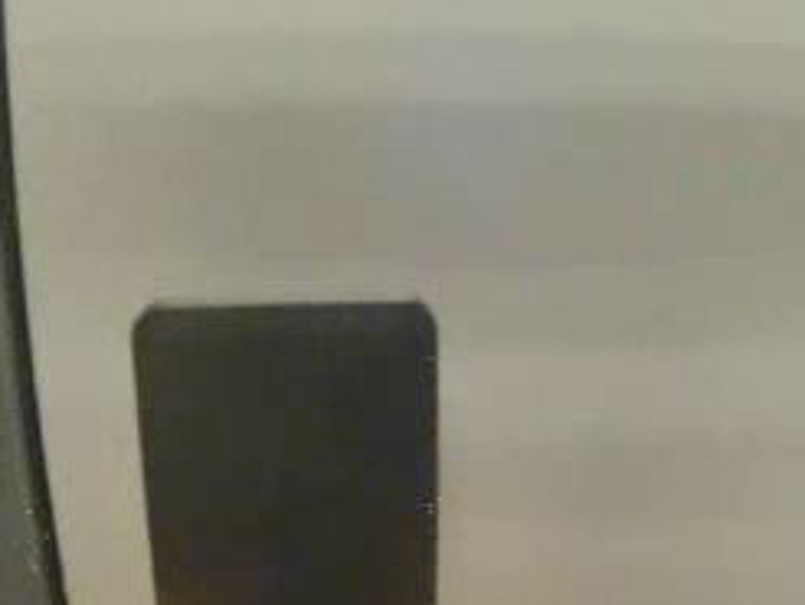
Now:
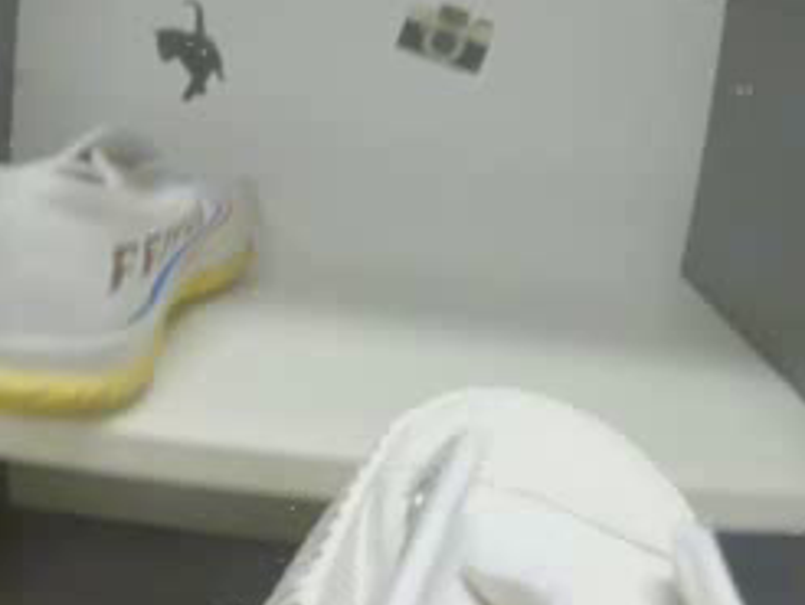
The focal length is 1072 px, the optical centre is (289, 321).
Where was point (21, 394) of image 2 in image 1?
out of view
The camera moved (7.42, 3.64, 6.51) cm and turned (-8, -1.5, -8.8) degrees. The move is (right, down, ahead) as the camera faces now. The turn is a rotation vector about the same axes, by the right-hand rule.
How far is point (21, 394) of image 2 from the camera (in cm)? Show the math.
Match in image 1: out of view, so can't triangulate
Depth by eye ≈ 27.8 cm
